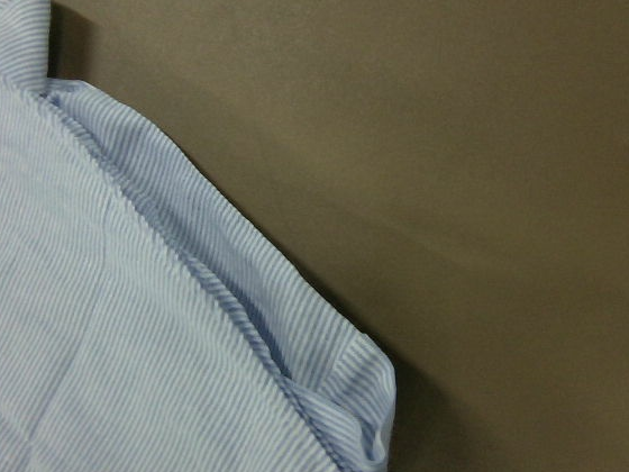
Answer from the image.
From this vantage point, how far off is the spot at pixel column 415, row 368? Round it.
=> I'd estimate 0.19 metres.
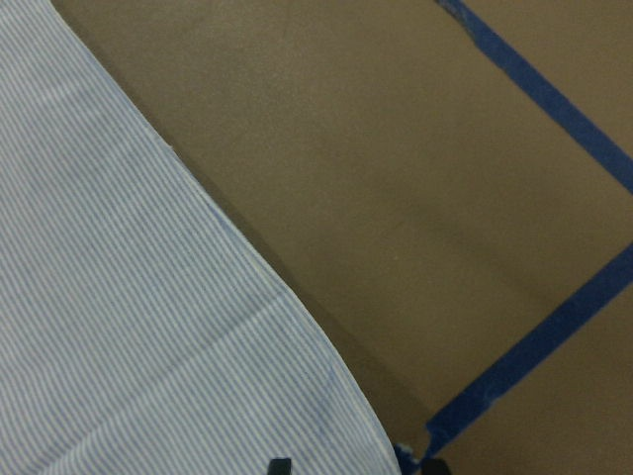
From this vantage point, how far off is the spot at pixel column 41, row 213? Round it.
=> I'd estimate 0.19 metres.
